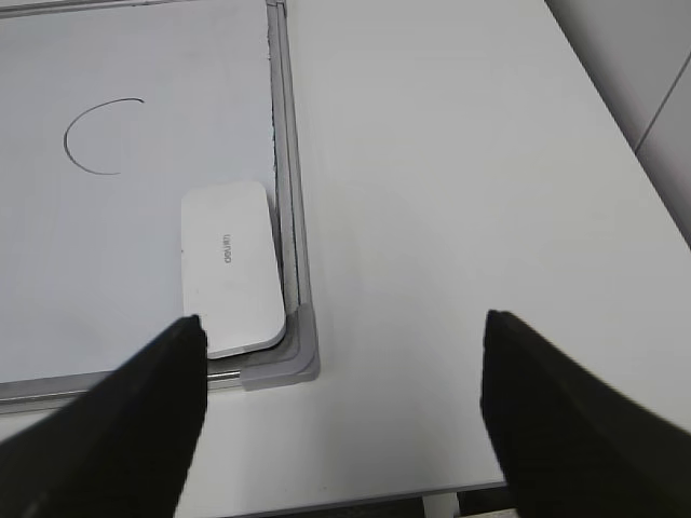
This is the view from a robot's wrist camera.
Question: Along the camera's depth axis, how much farther is point (9,48) than point (422,148)?
A: 10.1 centimetres
B: 7.0 centimetres
Answer: A

Question: Along the camera's depth axis, how much farther is point (654,46) than point (64,403)?
A: 5.4 centimetres
B: 3.7 centimetres
C: 11.4 centimetres
D: 7.8 centimetres
Answer: C

Question: Along the camera's depth axis, how much farther is point (431,160) than point (120,305)?
A: 4.7 centimetres
B: 7.8 centimetres
Answer: B

